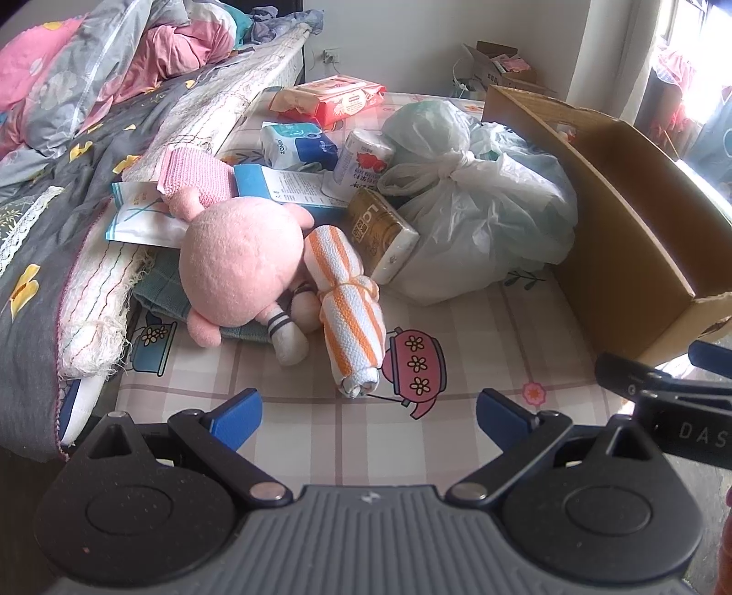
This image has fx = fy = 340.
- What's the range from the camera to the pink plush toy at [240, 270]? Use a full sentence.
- The camera sees the pink plush toy at [240, 270] at a depth of 8.3 inches.
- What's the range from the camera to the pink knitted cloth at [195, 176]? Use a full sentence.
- The camera sees the pink knitted cloth at [195, 176] at a depth of 9.4 inches.
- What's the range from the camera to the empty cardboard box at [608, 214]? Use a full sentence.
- The camera sees the empty cardboard box at [608, 214] at a depth of 8.9 inches.
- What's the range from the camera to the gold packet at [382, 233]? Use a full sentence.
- The camera sees the gold packet at [382, 233] at a depth of 10.3 inches.
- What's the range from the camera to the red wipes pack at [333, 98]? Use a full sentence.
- The camera sees the red wipes pack at [333, 98] at a depth of 18.7 inches.
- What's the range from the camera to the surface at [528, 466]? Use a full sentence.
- The camera sees the surface at [528, 466] at a depth of 2.7 inches.
